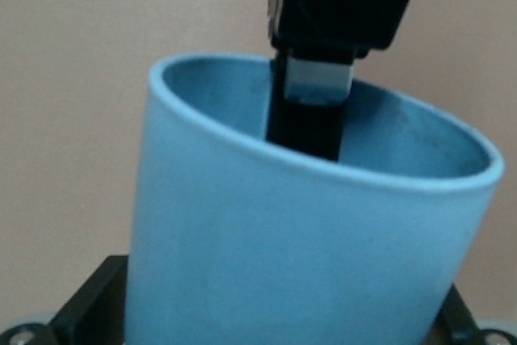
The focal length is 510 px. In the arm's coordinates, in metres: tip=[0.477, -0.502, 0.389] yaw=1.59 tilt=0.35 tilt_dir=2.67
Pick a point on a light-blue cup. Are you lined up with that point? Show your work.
Light-blue cup: at (290, 273)
Where the gripper would land: (272, 290)
Error right in the image ≈ -0.004 m
Error up in the image ≈ 0.013 m
Image right, in the arm's axes = (cos(yaw), sin(yaw)) = (cos(1.59), sin(1.59)) = (-0.019, 1.000)
Image up, in the arm's axes = (-sin(yaw), cos(yaw)) = (-1.000, -0.019)
Move = error right * image right + error up * image up = -0.004 * (-0.019, 1.000) + 0.013 * (-1.000, -0.019) = (-0.013, -0.004) m
New position = tip + move = (0.477, -0.502) + (-0.013, -0.004) = (0.464, -0.506) m
Distance to move = sqrt((-0.013)^2 + (-0.004)^2) = 0.014 m
Lined up (within 0.02 m)? 0.014 < 0.02, so yes
